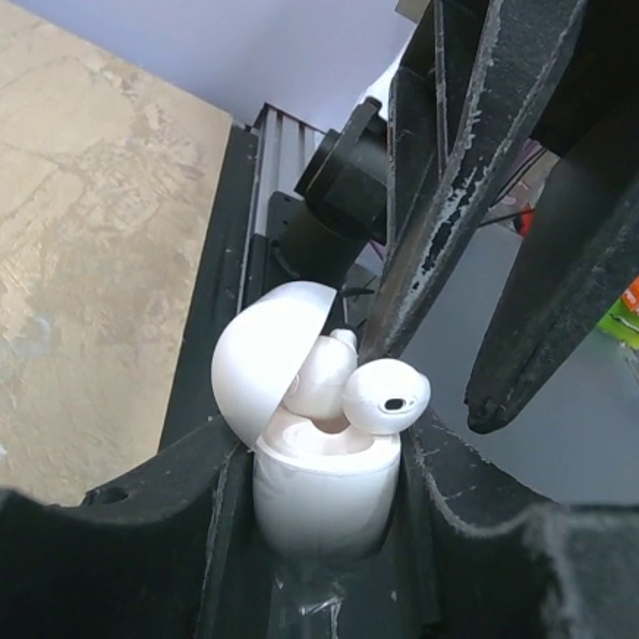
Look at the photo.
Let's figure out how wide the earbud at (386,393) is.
Roughly 1.5 cm.
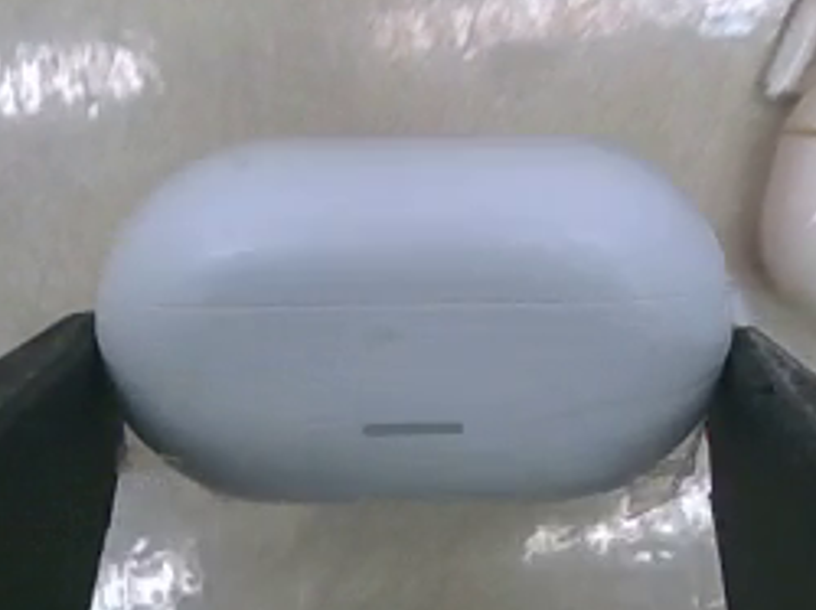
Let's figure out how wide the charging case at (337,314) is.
Roughly 3.6 cm.
